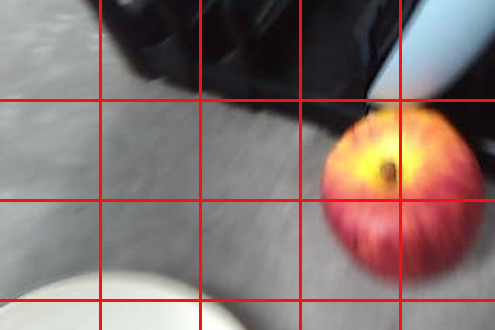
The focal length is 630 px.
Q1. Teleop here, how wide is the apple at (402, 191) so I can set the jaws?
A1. Close to 6.4cm.

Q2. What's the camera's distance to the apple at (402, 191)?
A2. It's 24.9cm away.

